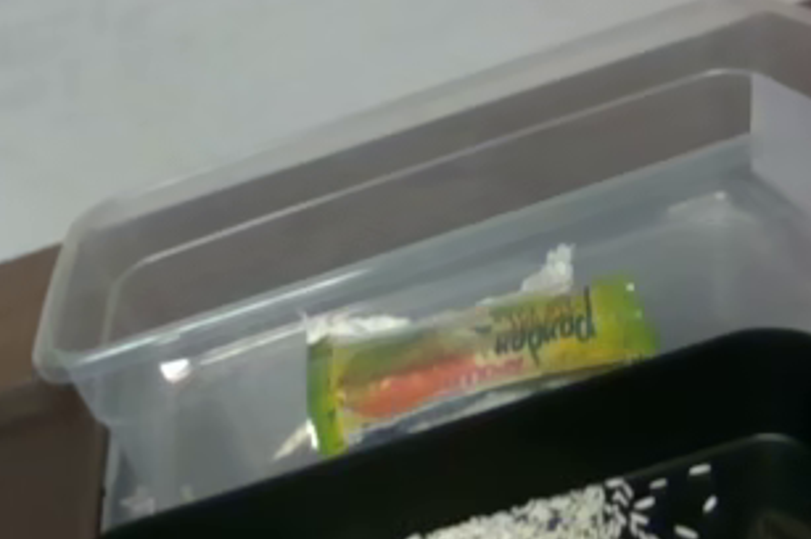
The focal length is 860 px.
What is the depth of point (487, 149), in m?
0.413
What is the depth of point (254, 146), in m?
0.602
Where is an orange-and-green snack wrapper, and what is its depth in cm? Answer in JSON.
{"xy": [387, 376], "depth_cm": 33.3}
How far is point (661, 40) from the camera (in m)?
0.392
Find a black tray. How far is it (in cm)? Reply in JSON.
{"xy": [762, 405], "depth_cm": 30.0}
